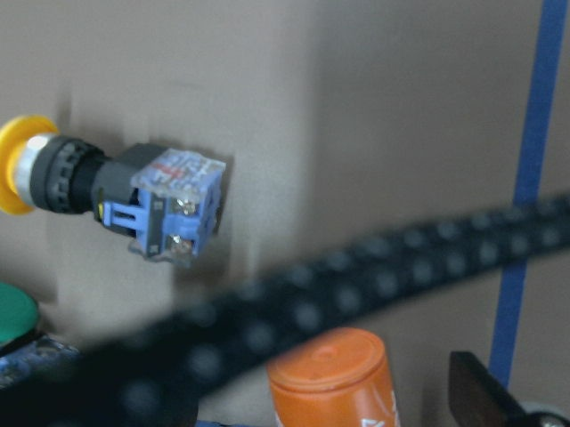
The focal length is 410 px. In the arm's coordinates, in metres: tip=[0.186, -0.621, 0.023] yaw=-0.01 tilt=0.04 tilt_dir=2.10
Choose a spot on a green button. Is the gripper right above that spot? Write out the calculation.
Green button: pixel (19, 309)
Where the gripper would land: (319, 363)
Error right in the image ≈ -0.127 m
Error up in the image ≈ 0.018 m
Image right, in the arm's axes = (cos(yaw), sin(yaw)) = (cos(-0.01), sin(-0.01)) = (1.000, -0.010)
Image up, in the arm's axes = (-sin(yaw), cos(yaw)) = (0.010, 1.000)
Move = error right × image right + error up × image up = -0.127 × (1.000, -0.010) + 0.018 × (0.010, 1.000) = (-0.127, 0.019) m
Goal = tip + move = (0.186, -0.621) + (-0.127, 0.019) = (0.059, -0.602) m
Length of the move = √((-0.127)² + 0.019²) = 0.128 m
Lined up (within 0.02 m)? 0.128 ≥ 0.02, so no
